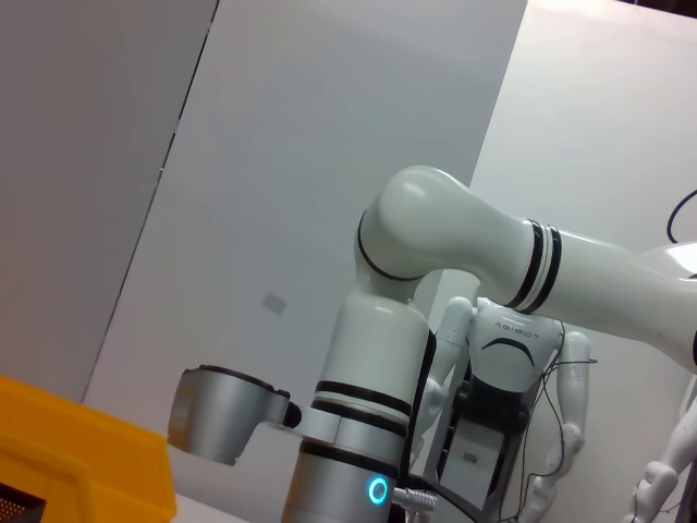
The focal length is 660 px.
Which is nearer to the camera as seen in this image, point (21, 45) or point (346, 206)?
point (21, 45)

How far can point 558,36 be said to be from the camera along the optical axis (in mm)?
2708

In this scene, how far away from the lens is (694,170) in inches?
102.49

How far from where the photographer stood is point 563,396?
2.339 metres

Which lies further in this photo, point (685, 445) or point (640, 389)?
point (640, 389)

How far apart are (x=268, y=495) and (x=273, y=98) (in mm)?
528

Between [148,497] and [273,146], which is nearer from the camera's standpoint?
[148,497]

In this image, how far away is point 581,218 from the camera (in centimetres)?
263.7

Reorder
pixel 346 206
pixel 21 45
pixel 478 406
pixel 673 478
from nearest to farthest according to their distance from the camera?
pixel 21 45
pixel 346 206
pixel 673 478
pixel 478 406

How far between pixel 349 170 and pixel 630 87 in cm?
216.1

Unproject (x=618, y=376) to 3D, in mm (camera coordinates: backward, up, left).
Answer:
(-2678, -450, -1108)

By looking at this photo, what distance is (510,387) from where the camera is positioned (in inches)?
94.29

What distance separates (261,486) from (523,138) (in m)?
2.140

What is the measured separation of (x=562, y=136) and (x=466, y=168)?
6.373 ft

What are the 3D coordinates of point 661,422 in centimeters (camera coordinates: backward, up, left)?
(-265.0, -62.6, -126.7)

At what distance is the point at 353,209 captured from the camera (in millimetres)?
889

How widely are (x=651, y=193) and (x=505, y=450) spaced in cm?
115.1

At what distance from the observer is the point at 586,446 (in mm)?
2670

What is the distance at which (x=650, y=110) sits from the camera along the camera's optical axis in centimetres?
262.7

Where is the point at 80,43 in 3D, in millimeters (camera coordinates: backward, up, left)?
(-670, 222, 261)

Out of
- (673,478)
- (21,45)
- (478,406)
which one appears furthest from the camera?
(478,406)

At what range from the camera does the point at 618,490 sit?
104.20 inches

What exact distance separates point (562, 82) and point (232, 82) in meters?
2.107
